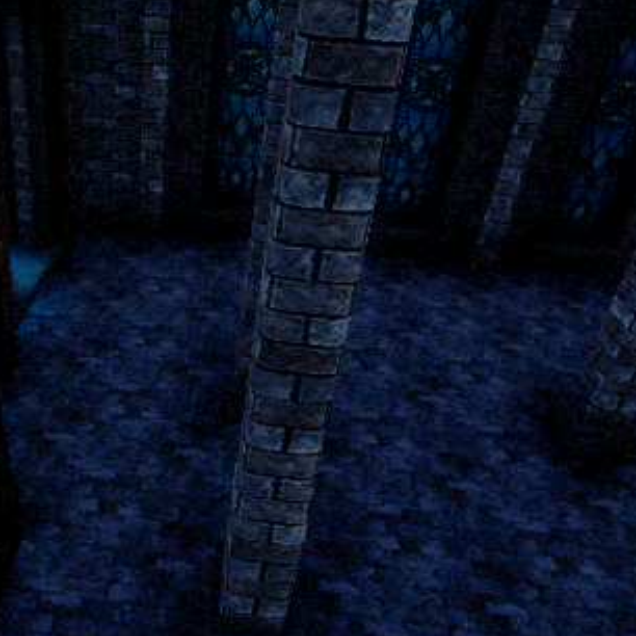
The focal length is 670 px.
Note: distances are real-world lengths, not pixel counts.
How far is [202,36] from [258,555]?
8.49 m

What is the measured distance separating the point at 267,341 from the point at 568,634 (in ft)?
14.5

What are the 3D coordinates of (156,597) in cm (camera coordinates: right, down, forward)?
(-145, 246, 579)

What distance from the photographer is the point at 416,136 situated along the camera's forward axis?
11.8 metres

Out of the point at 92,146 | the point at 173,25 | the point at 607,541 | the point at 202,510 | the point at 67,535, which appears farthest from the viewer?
the point at 92,146

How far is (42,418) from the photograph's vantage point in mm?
7333

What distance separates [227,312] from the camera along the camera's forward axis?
32.9 feet

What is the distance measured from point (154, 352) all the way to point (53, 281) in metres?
2.47

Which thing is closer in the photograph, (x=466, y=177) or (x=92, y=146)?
(x=92, y=146)

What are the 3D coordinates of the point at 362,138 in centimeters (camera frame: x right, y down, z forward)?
(19, -86, 325)

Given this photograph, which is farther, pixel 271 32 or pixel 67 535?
pixel 271 32

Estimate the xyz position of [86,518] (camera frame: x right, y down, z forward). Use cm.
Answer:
(-230, 198, 631)

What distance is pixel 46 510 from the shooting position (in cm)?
628

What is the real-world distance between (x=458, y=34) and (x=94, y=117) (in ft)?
19.7

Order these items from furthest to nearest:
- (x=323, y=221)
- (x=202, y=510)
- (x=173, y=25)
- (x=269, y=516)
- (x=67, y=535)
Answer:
(x=173, y=25) > (x=202, y=510) > (x=67, y=535) > (x=269, y=516) > (x=323, y=221)

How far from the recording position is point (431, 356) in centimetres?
996

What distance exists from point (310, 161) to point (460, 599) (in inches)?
189

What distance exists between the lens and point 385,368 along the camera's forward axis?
31.1ft

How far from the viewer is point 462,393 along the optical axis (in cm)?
931

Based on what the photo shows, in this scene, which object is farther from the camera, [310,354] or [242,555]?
[242,555]

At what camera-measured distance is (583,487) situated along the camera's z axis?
26.9ft

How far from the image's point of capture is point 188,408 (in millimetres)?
7991

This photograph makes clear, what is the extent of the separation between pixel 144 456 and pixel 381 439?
9.20 feet
